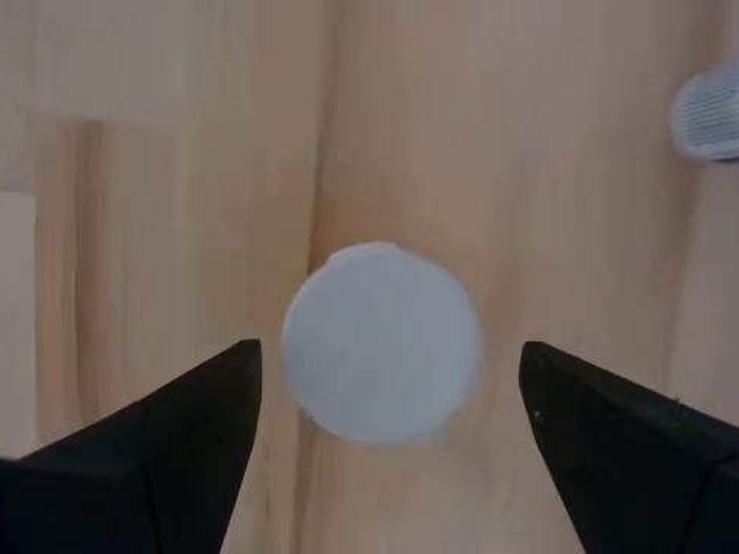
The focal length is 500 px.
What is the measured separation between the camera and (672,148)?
181 mm

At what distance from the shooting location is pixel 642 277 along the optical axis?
18.6 centimetres

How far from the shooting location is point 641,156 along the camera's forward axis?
180 mm

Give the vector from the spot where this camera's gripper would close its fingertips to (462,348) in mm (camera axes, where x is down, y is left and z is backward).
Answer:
(-4, -14, -1)

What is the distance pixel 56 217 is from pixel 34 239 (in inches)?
0.42

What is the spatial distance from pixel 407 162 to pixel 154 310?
0.333ft

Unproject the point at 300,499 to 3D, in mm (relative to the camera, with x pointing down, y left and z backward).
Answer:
(83, 26, -185)

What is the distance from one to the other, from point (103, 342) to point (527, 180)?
0.522ft

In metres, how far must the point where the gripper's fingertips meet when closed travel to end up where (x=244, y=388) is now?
0.036

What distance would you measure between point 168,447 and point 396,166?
0.130 meters

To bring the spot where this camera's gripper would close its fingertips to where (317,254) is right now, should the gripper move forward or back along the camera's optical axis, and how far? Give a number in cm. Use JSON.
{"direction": "forward", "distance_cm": 6.4}

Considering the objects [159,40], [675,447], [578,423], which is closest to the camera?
[675,447]

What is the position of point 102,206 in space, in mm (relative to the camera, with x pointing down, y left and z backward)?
(-24, 90, -165)

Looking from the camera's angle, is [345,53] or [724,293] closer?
[345,53]

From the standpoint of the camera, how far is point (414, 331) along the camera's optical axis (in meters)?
0.109

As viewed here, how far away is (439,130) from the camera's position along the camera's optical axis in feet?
0.566

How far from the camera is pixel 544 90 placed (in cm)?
17.4

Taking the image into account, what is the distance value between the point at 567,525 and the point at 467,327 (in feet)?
0.441

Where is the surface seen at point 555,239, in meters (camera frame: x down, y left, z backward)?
(-0.014, -0.067, -0.181)

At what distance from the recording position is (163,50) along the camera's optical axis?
0.161m

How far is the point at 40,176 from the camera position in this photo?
6.39 inches

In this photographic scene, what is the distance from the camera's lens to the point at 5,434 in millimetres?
172

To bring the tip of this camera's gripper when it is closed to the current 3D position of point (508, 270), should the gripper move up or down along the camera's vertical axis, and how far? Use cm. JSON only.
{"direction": "up", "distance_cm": 2.3}

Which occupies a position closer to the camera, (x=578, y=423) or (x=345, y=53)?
(x=578, y=423)

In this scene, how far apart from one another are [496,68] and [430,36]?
0.082 ft

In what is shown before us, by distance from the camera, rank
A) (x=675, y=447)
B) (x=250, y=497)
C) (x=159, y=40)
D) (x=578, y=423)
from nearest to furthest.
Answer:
(x=675, y=447) → (x=578, y=423) → (x=159, y=40) → (x=250, y=497)

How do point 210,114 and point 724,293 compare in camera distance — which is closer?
point 210,114
